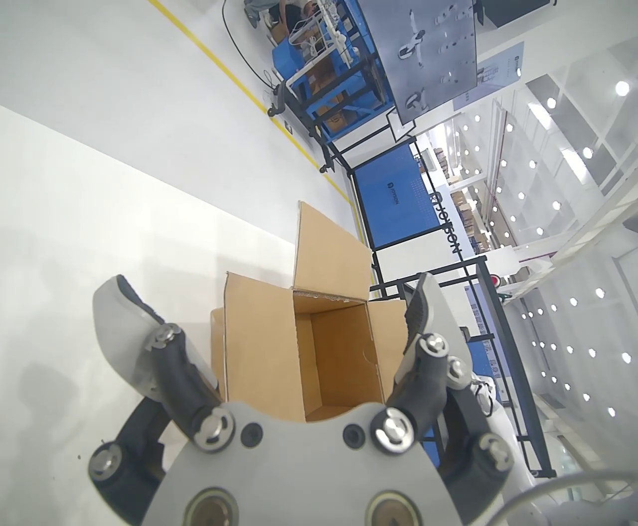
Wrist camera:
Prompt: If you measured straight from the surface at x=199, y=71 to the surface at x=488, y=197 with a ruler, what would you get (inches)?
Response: 218.0 in

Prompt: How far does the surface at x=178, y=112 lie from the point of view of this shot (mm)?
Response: 1250 mm

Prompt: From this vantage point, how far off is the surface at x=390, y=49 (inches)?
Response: 75.7 in

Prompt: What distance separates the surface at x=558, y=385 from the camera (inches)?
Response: 165.6 in

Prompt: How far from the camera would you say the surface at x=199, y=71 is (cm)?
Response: 148.2 cm

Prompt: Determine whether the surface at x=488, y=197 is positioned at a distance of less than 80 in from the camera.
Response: Nope

